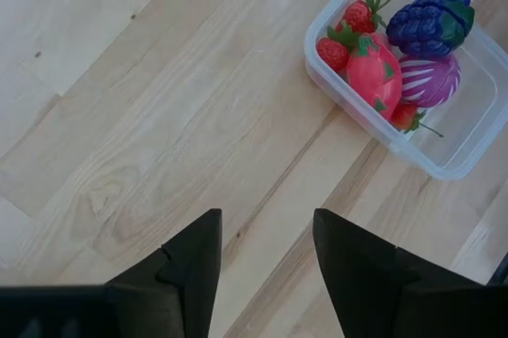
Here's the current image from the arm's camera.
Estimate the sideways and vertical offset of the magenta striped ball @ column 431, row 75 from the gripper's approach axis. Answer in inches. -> 5.7 right, then 1.8 up
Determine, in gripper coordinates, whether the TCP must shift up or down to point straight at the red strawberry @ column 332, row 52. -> up
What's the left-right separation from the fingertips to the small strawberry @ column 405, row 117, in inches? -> 5.3 right
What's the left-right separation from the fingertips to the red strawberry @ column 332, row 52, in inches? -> 2.5 right
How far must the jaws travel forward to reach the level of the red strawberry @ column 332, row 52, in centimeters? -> 17.4
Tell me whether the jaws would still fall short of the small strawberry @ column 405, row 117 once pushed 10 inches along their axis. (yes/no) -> no
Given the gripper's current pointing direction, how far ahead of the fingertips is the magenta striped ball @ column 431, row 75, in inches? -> 6.5
